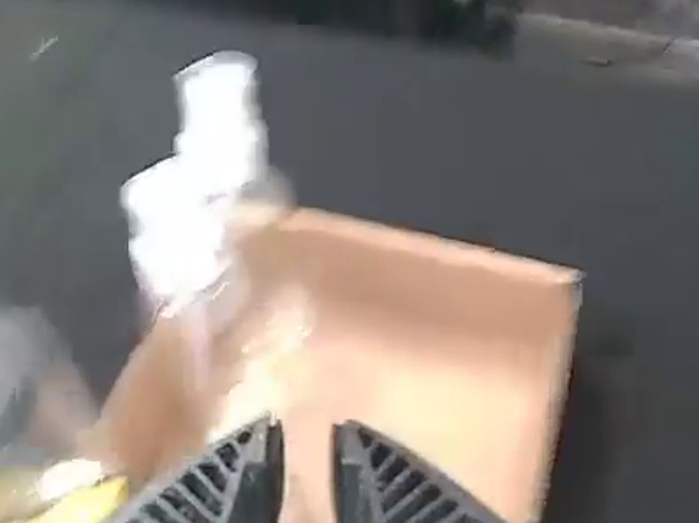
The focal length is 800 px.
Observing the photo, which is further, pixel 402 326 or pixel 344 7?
pixel 344 7

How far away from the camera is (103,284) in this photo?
38.2cm

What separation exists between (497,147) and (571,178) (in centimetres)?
4.1

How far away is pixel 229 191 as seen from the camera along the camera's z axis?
0.28 meters

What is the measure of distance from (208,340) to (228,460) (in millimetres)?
190

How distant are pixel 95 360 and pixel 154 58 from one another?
0.19 m

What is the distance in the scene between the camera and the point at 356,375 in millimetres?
342

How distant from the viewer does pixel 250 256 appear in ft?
1.01

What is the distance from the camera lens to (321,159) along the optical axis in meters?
0.42

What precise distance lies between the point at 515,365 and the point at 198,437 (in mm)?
137

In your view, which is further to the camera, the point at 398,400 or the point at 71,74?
the point at 71,74

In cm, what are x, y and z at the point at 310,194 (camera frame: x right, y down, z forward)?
(-2.0, -3.4, 40.4)

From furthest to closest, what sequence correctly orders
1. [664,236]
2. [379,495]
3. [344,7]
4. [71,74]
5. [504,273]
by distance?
[344,7] > [71,74] > [664,236] > [504,273] > [379,495]

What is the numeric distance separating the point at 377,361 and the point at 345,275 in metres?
0.04

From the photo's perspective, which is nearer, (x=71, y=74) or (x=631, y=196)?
(x=631, y=196)

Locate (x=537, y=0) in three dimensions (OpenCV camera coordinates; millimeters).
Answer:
(331, -458, 1437)

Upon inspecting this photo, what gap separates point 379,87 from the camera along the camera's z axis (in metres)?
0.44

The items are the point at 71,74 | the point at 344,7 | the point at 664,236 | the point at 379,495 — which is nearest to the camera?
the point at 379,495

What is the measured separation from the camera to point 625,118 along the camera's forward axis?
0.42 m

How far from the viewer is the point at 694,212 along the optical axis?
0.38 metres

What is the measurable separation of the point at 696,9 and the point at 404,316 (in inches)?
51.66

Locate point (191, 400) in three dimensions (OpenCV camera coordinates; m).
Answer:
(-0.067, 0.059, 0.337)

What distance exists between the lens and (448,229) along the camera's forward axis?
1.263 feet
